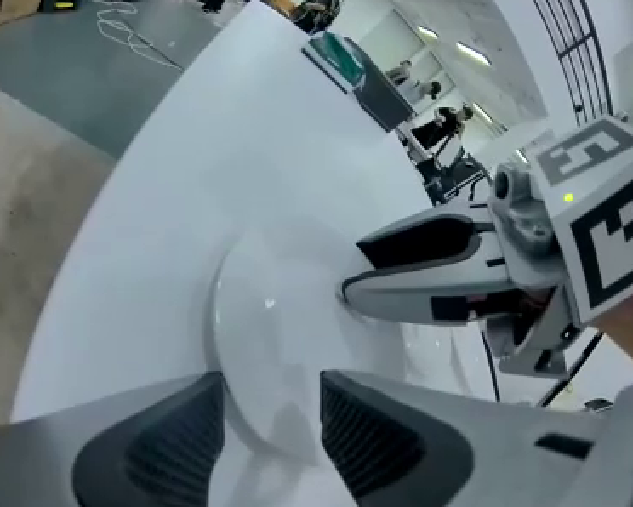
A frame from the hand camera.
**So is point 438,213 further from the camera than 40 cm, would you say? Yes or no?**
No.

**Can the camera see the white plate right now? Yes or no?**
Yes.

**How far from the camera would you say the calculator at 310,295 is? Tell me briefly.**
There isn't a calculator in this view.

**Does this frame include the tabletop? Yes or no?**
Yes.

